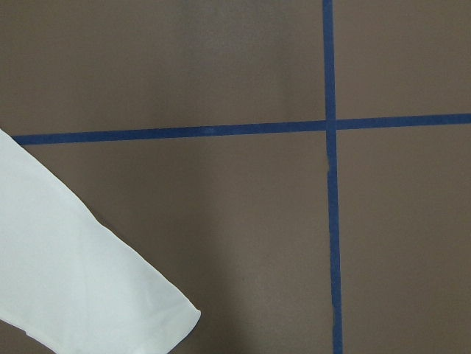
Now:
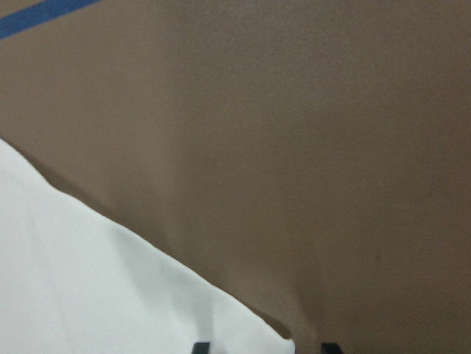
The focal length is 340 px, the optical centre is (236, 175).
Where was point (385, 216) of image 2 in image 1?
[250, 261]
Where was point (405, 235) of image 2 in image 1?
[256, 270]
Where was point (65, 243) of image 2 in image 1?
[95, 249]
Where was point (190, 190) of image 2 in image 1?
[166, 235]
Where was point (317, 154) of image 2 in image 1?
[226, 229]
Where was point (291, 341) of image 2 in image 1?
[199, 311]
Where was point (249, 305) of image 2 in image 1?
[183, 292]
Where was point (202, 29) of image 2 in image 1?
[186, 164]
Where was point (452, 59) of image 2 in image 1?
[286, 202]
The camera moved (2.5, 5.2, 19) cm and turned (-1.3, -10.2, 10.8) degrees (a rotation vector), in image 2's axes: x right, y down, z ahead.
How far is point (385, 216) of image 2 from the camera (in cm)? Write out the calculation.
Same point in image 1: (250, 261)
Lens distortion: small
Corrected for the turn = (250, 261) rotated by (1.3, 10.2, -10.8) degrees = (327, 245)
Parallax in x = 327 - 385 = -58 px
Pixels from centre = 327 - 236 = 91 px
Depth = (focal length * move right - pixels from centre * move ahead) / parallax = (340 * 2.5 - 91 * 19) / (-58) = (850 - 1729) / (-58) = -879 / (-58) = 15.2 cm
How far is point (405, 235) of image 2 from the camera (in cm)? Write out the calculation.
Same point in image 1: (256, 270)
Lens distortion: small
Corrected for the turn = (256, 270) rotated by (1.3, 10.2, -10.8) degrees = (335, 253)
Parallax in x = 335 - 405 = -70 px
Pixels from centre = 335 - 236 = 99 px
Depth = (focal length * move right - pixels from centre * move ahead) / parallax = (340 * 2.5 - 99 * 19) / (-70) = (850 - 1881) / (-70) = -1031 / (-70) = 14.7 cm
